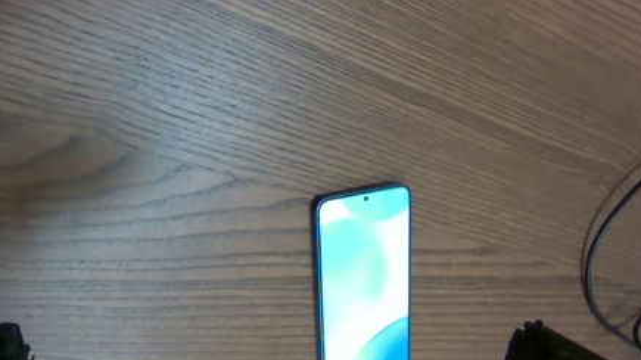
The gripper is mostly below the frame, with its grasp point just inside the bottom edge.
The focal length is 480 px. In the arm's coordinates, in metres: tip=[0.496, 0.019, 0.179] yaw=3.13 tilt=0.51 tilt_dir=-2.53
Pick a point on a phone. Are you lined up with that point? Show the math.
Phone: at (361, 216)
Spot straight below the gripper: (116, 191)
Gap right in the picture ~ 0.155 m
Gap up in the picture ~ -0.024 m
Picture right, in the arm's axes = (cos(yaw), sin(yaw)) = (cos(3.13), sin(3.13)) = (-1.000, 0.012)
Picture up, in the arm's axes = (-sin(yaw), cos(yaw)) = (-0.012, -1.000)
Move = gap right * picture right + gap up * picture up = 0.155 * (-1.000, 0.012) + (-0.024) * (-0.012, -1.000) = (-0.155, 0.026) m
Target = tip + move = (0.496, 0.019) + (-0.155, 0.026) = (0.341, 0.045) m
Length of the move = sqrt((-0.155)**2 + 0.026**2) = 0.157 m
Lined up (within 0.02 m)? 0.157 >= 0.02, so no
